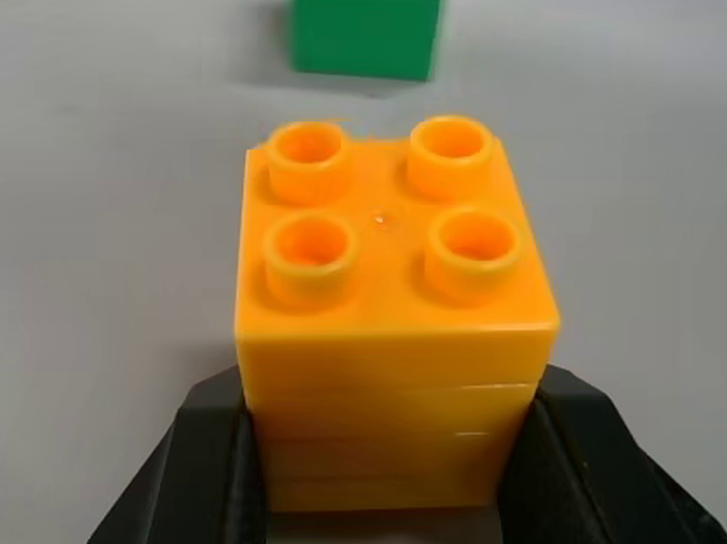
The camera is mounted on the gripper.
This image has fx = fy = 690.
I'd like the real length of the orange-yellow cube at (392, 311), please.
Best guess, 4.8 cm.
